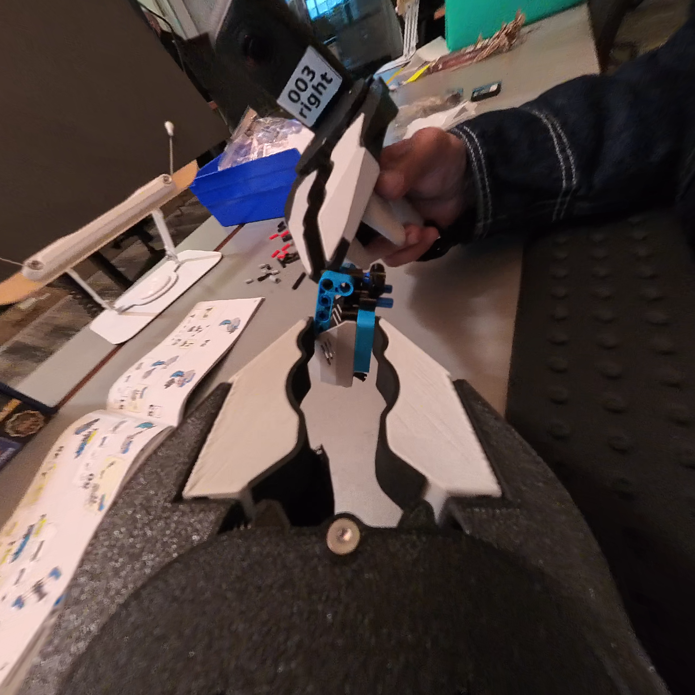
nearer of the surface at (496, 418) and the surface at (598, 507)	surface at (496, 418)
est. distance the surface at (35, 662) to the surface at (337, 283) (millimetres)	307
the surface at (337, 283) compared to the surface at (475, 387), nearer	surface at (337, 283)
